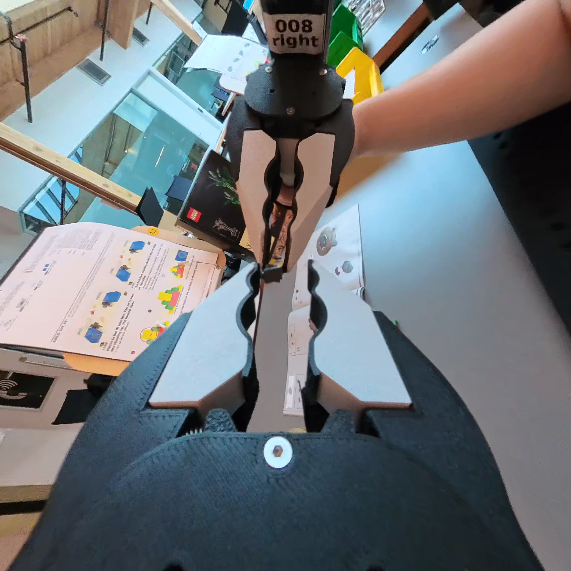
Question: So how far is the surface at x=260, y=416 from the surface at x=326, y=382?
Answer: 46.1 cm.

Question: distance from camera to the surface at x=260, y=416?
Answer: 46.6 cm.

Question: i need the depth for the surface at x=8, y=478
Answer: 280.7 cm.

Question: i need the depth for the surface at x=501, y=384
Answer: 22.5 cm.

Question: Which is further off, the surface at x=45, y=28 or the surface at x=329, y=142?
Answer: The surface at x=45, y=28.

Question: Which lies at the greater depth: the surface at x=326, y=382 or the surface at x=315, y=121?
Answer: The surface at x=315, y=121.

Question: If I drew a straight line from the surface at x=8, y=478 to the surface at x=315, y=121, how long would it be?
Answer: 482.7 cm.

